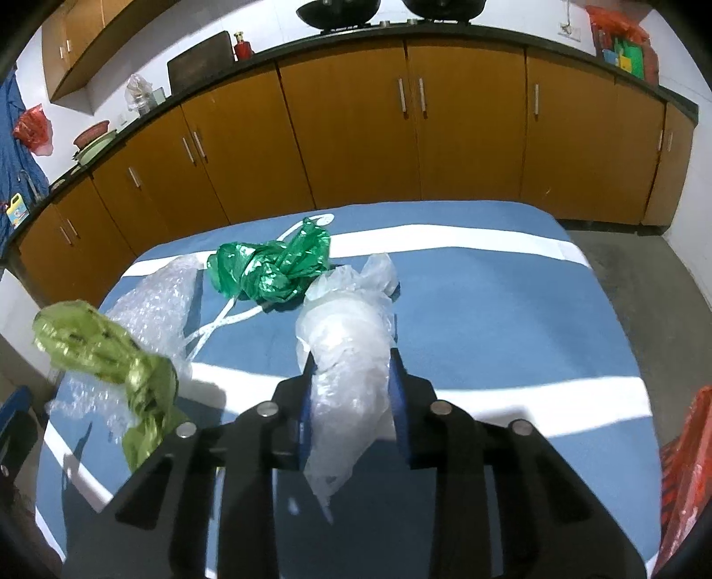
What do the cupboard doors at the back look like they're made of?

They seem to be made of brown wood or a wood-look board.

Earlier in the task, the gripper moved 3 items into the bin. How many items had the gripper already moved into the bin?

3 items.

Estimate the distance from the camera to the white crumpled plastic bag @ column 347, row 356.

4.3 inches

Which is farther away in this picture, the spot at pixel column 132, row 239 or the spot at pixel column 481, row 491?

The spot at pixel column 132, row 239

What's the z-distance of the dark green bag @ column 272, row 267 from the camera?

6.9 inches

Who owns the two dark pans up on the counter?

I can't tell from the photo who owns them.

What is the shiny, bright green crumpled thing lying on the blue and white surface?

It looks like a scrunched-up plastic bag.

